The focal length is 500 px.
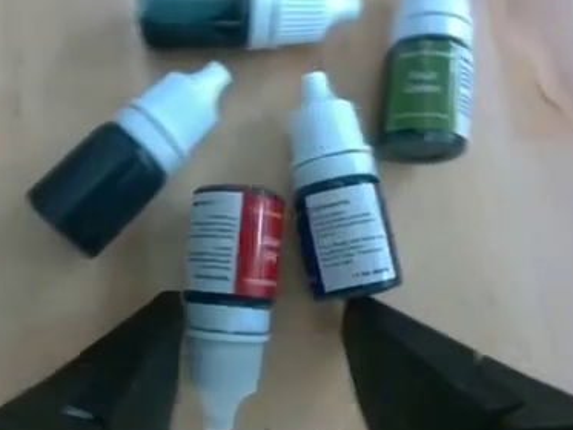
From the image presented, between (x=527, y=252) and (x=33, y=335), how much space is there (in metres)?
0.11

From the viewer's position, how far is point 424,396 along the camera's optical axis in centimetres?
8.0

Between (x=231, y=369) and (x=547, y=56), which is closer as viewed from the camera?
(x=231, y=369)

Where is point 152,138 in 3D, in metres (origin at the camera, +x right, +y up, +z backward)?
(-0.025, 0.014, -0.092)

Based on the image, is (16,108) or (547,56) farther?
(547,56)

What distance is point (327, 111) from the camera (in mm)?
98

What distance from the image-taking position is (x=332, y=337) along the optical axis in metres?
0.11

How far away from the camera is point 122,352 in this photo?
0.240 ft

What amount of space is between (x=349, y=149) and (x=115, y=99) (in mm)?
50

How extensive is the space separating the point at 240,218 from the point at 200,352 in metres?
0.03

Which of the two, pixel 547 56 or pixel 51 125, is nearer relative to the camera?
pixel 51 125

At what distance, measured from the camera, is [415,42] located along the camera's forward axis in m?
0.10

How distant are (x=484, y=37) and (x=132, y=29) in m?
0.08

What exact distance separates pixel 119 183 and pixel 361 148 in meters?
0.05

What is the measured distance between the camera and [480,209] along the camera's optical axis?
11.8 centimetres

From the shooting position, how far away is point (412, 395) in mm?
84

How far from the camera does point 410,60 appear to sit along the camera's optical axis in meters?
0.10

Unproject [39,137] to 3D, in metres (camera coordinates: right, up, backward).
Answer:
(-0.052, 0.016, -0.101)

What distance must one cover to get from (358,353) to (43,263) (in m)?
0.07

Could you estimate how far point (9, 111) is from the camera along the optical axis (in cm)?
10.0

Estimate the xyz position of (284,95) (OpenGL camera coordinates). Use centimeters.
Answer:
(-0.1, 2.6, -11.3)
